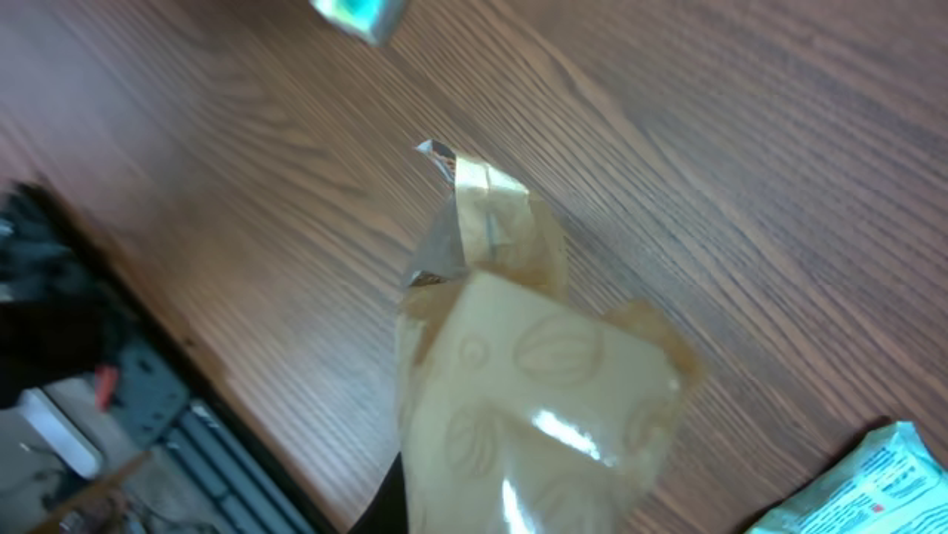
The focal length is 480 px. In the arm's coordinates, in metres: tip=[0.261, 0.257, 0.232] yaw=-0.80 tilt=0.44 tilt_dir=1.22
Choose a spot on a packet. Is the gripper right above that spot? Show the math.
Packet: at (880, 494)
Where the gripper would land: (540, 305)
Error right in the picture ~ 0.192 m
Error up in the picture ~ -0.098 m
Picture right, in the arm's axes = (cos(yaw), sin(yaw)) = (cos(-0.80), sin(-0.80)) = (0.697, -0.717)
Picture up, in the arm's axes = (-sin(yaw), cos(yaw)) = (0.717, 0.697)
Move = error right * picture right + error up * picture up = 0.192 * (0.697, -0.717) + (-0.098) * (0.717, 0.697) = (0.064, -0.206) m
Goal = tip + move = (0.261, 0.257) + (0.064, -0.206) = (0.325, 0.051) m
Distance to move = sqrt(0.064**2 + (-0.206)**2) = 0.216 m
Lined up (within 0.02 m)? 0.216 >= 0.02, so no
